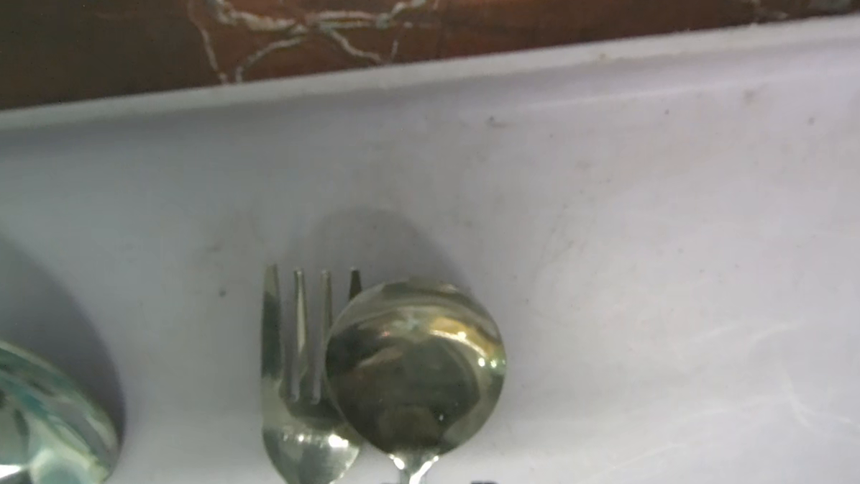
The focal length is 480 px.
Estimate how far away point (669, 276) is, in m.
0.103
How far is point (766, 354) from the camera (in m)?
0.108
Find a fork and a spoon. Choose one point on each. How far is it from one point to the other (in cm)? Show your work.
Fork: at (309, 437), depth: about 10.8 cm
Spoon: at (7, 419), depth: about 9.2 cm
Difference in the image plane: about 5.4 cm
Depth difference = 10.8 - 9.2 = 1.6 cm
Total distance = sqrt(difference in the image plane^2 + depth difference^2) = sqrt(5.4^2 + 1.6^2) = 5.6 cm
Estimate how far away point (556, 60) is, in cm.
7.9
